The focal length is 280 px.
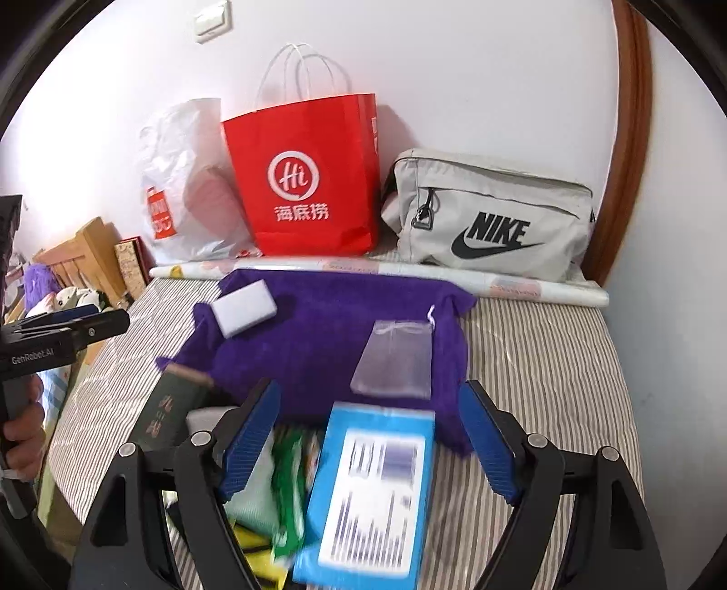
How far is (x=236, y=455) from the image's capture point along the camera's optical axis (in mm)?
68

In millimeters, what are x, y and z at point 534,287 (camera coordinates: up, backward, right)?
(33, -362, 244)

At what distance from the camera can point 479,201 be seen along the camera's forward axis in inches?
14.00

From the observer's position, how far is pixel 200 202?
400 mm

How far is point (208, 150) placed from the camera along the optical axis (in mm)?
370

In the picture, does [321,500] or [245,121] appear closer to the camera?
[321,500]

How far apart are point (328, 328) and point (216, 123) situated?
416 mm

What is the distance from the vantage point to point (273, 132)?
340 mm

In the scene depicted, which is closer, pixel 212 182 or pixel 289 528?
pixel 289 528

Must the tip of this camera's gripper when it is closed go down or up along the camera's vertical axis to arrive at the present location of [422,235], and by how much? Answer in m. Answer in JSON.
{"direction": "up", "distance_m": 0.145}

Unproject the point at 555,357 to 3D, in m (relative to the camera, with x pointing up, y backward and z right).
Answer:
(-0.065, -0.310, 0.249)

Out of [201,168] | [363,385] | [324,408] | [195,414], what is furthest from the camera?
[201,168]

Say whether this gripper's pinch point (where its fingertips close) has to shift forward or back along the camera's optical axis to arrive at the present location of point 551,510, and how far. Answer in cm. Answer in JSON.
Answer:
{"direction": "back", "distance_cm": 8.7}

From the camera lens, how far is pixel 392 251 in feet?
1.626

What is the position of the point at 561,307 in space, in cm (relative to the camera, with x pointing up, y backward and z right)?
(0.3, -37.5, 31.0)

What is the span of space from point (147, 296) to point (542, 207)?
75.6 centimetres

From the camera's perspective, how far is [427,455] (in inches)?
7.63

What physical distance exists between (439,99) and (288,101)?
0.890 ft

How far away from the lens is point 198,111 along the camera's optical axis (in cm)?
31.9

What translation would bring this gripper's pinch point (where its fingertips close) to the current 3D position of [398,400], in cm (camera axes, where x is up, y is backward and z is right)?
(-5.9, -15.1, 2.9)

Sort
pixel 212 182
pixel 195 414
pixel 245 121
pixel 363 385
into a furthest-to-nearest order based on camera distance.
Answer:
1. pixel 212 182
2. pixel 245 121
3. pixel 363 385
4. pixel 195 414

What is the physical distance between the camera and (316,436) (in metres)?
0.240

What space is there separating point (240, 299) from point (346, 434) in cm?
24.0

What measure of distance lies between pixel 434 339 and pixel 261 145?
38.1 centimetres

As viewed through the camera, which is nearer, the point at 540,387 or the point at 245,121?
the point at 540,387

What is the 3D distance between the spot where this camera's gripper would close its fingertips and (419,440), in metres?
0.107

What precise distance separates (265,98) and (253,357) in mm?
468
